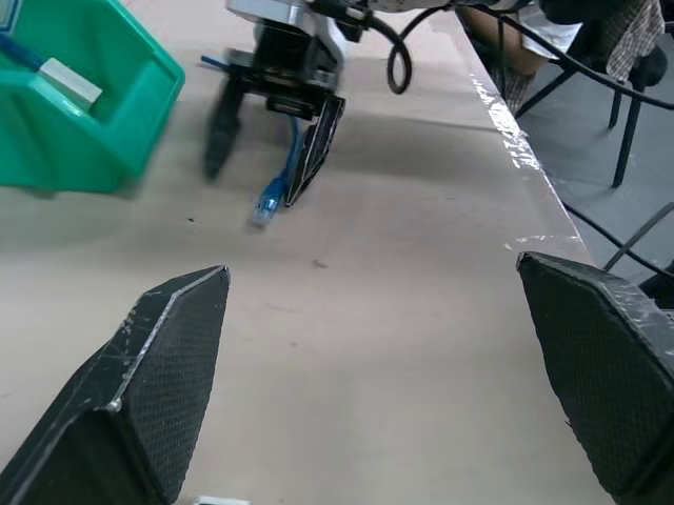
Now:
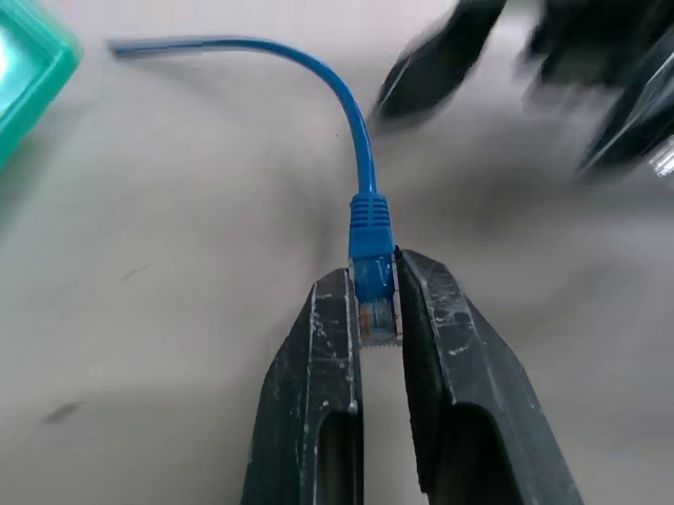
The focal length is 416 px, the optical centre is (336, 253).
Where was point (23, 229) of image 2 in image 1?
[159, 150]
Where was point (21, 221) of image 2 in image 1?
[157, 146]
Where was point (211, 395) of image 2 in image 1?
[247, 213]
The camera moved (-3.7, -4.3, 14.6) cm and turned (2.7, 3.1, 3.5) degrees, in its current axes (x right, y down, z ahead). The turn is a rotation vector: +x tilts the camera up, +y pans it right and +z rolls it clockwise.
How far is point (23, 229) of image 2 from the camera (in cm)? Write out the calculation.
In image 1: (159, 150)
Lens distortion: small
With the camera's turn undone = (159, 150) rotated by (-2.7, -3.1, -3.5) degrees = (128, 180)
Disparity in x = 128 - 23 = 105 px
Pixels from centre = 128 - 336 = -208 px
Depth = (focal length * move right - pixels from centre * move ahead) / disparity = (416 * (-3.7) - (-208) * 14.6) / 105 = (-1539.2 - (-3036.8)) / 105 = 1497.6 / 105 = 14.3 cm
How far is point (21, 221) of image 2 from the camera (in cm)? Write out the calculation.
In image 1: (157, 146)
Lens distortion: small
With the camera's turn undone = (157, 146) rotated by (-2.7, -3.1, -3.5) degrees = (126, 176)
Disparity in x = 126 - 21 = 105 px
Pixels from centre = 126 - 336 = -210 px
Depth = (focal length * move right - pixels from centre * move ahead) / disparity = (416 * (-3.7) - (-210) * 14.6) / 105 = (-1539.2 - (-3066)) / 105 = 1526.8 / 105 = 14.5 cm
